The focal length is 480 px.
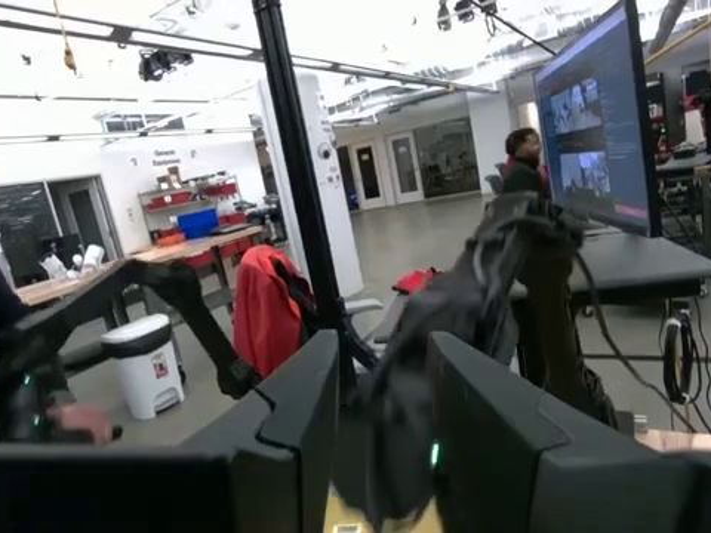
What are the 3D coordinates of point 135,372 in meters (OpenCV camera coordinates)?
(-1.385, 0.666, 2.953)

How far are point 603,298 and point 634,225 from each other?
19.3 centimetres

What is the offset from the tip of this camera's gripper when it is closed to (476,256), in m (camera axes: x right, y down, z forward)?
(0.094, -0.027, 0.296)

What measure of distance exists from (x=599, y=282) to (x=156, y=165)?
16.986ft

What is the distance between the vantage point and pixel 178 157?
17.636 ft

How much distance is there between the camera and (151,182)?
528.8 cm

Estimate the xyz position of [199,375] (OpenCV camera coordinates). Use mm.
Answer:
(-1177, 818, 3554)

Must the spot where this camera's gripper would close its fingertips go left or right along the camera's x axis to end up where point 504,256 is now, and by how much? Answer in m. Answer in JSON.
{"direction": "right", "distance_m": 0.115}

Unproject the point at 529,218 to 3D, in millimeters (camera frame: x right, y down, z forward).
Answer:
(159, -44, 446)

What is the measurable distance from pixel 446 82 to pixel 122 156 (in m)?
3.60

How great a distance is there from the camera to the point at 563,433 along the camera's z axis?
62 mm

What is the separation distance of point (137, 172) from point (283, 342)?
15.032 ft

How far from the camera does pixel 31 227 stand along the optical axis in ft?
15.56

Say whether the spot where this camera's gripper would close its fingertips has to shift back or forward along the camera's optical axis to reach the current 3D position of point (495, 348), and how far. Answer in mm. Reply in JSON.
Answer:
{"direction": "forward", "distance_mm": 209}

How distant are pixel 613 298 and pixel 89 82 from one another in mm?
5309

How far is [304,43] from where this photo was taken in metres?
4.52

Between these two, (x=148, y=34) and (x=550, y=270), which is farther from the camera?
(x=148, y=34)

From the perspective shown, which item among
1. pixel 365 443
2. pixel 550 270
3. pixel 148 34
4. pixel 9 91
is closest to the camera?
pixel 365 443

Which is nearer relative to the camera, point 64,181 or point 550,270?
point 550,270

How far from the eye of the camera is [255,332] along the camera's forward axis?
1.41m

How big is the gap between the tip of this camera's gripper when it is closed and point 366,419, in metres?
0.17

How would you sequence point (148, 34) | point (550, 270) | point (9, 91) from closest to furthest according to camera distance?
point (550, 270), point (148, 34), point (9, 91)

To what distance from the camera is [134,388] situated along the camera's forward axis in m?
2.98

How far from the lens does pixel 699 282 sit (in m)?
1.05

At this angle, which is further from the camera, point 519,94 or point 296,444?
point 519,94

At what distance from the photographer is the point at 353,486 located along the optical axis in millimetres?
265

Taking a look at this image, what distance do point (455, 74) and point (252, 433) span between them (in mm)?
5542
